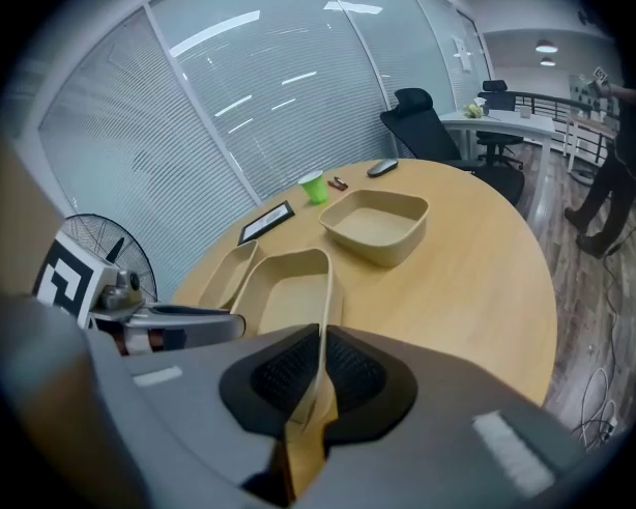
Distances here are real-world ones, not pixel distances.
Give an estimate of the distance between the point at column 190, row 326 and the point at column 439, row 324.
21.5 cm
What's the distance to the point at column 251, row 247 from the camera position?
32.6 cm
Tell me the distance between the point at column 447, row 139 and the point at column 251, row 247.
137.1 cm
what's the real distance the point at column 437, row 128 to the point at column 293, row 107
96.4 cm
